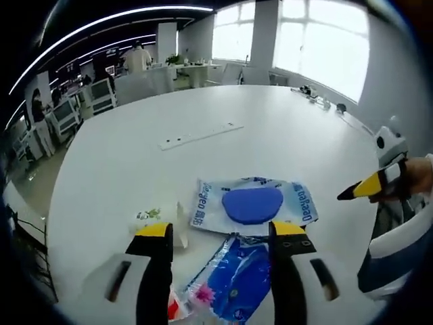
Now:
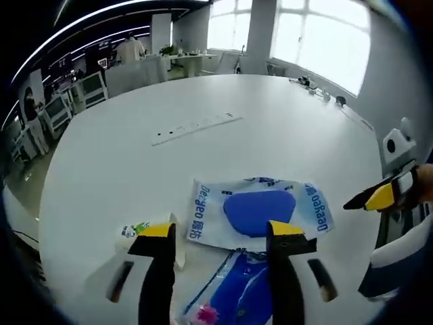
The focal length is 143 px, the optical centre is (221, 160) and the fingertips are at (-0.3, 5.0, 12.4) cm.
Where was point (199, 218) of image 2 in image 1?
[202, 209]
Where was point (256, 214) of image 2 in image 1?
[250, 207]
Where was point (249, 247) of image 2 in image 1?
[242, 232]
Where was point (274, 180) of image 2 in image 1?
[266, 179]
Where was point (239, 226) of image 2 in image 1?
[235, 216]
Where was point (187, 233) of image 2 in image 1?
[191, 221]
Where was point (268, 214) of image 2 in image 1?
[260, 207]
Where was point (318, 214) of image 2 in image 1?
[303, 207]
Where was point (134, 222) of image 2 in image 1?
[146, 208]
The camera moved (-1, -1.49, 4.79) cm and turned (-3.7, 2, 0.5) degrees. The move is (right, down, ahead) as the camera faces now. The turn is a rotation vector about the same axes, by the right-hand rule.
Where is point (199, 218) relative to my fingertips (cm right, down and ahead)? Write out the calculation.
Same point in image 1: (202, 209)
Lens distortion: too large to triangulate
Depth ≈ 19.4 cm
Right of the camera ≈ -3.1 cm
Down from the camera ≈ 8.4 cm
From the fingertips = (right, down, depth) - fingertips = (-3.1, 8.4, 19.4) - (-0.3, 5.0, 12.4) = (-2.8, 3.4, 7.0) cm
Between the fingers? no
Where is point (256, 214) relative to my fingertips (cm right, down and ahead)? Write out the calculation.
Same point in image 1: (250, 207)
Lens distortion: too large to triangulate
Depth ≈ 18.7 cm
Right of the camera ≈ 5.0 cm
Down from the camera ≈ 7.6 cm
From the fingertips = (right, down, depth) - fingertips = (5.0, 7.6, 18.7) - (-0.3, 5.0, 12.4) = (5.3, 2.6, 6.3) cm
Between the fingers? no
